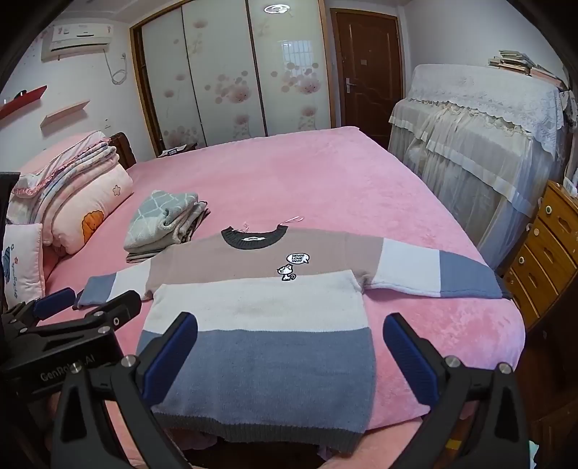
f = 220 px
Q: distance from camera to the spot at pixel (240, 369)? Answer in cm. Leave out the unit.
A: 31.1
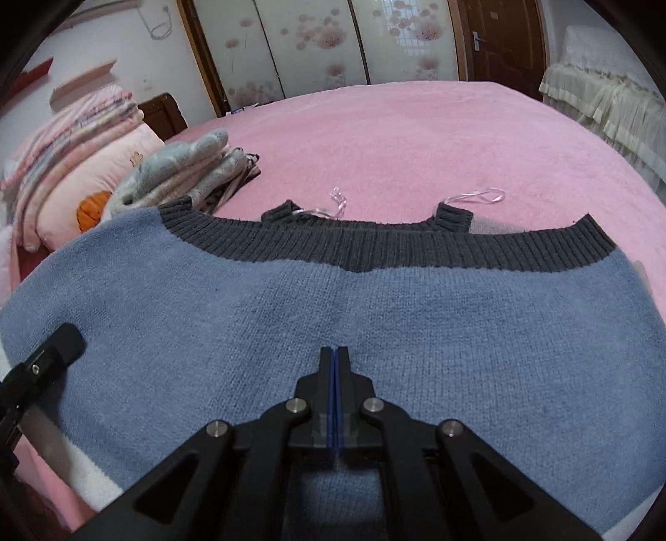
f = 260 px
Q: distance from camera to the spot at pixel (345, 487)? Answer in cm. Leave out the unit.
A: 7.1
